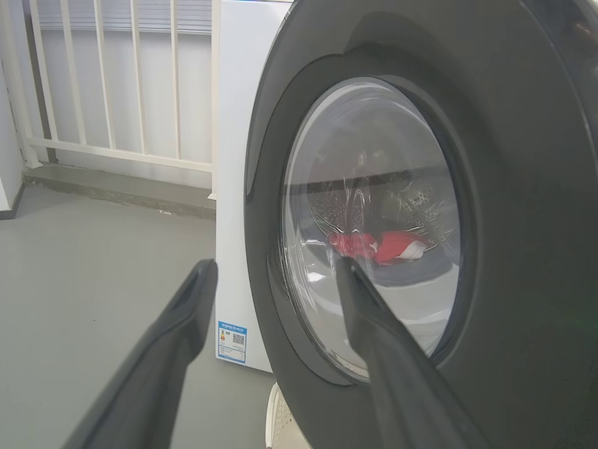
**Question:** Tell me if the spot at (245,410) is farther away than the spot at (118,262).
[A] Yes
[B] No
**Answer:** [B]

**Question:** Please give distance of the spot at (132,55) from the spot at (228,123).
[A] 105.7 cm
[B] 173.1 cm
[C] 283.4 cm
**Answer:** [A]

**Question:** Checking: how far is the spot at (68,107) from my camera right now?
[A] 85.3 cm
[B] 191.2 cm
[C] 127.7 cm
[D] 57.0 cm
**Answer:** [C]

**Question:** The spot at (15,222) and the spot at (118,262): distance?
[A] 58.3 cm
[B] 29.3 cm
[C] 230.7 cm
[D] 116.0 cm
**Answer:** [A]

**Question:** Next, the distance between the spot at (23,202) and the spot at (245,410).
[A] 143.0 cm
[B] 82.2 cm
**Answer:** [A]

